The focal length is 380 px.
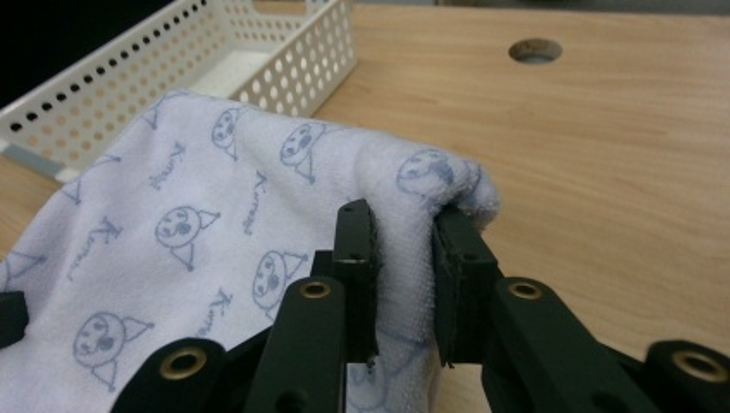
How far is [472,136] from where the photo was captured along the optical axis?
30.7 centimetres

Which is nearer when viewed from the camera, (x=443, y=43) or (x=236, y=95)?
(x=236, y=95)

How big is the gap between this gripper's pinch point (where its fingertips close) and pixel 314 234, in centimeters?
2.6

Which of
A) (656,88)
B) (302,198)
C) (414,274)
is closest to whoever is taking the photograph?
(414,274)

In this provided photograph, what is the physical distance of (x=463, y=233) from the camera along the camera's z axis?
0.271 feet

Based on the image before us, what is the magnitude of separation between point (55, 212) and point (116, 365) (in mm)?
79

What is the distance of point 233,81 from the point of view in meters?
0.438

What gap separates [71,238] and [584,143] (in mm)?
322

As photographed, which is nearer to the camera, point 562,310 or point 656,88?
point 562,310

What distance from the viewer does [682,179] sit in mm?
245

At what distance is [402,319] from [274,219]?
68mm

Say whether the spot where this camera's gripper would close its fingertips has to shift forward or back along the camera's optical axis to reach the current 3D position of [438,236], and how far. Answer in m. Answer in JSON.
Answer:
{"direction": "back", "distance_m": 0.027}

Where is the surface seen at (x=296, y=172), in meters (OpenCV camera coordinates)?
(-0.022, -0.011, 0.125)

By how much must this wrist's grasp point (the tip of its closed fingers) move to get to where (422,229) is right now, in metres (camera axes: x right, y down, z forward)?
(0.005, -0.001, -0.024)

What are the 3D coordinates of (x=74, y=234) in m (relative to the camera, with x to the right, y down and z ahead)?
(-0.125, 0.012, 0.160)

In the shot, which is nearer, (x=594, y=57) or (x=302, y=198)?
(x=302, y=198)

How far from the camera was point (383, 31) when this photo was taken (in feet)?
1.492

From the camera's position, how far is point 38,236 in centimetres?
15.5

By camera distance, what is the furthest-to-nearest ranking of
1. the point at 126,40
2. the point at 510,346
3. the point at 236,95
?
1. the point at 126,40
2. the point at 236,95
3. the point at 510,346

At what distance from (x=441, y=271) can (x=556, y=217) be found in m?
0.196

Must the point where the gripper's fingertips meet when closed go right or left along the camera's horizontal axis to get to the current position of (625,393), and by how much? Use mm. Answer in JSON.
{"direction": "right", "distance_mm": 24}

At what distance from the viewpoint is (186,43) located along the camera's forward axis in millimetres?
436

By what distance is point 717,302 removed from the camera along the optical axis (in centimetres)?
19.5

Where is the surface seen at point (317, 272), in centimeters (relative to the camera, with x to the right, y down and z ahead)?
(-1.0, 1.4, 8.1)

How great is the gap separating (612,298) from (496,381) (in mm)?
177

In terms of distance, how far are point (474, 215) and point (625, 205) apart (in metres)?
0.197

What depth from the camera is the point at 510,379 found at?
0.218 feet
